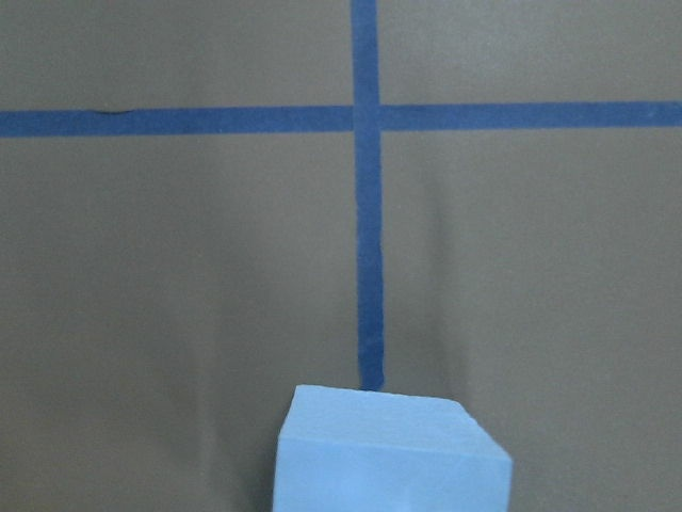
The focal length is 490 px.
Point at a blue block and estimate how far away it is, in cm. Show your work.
Location: (356, 450)
Edge pixels: (278, 448), (501, 448)
Apparent size = 501 − 278 = 223 px
Real size ≈ 5.9 cm
Distance = focal length × real size / apparent size = 490 × 5.9 / 223 = 13.0 cm
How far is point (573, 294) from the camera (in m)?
0.187
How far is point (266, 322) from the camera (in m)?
0.185
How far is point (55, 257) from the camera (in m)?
0.185
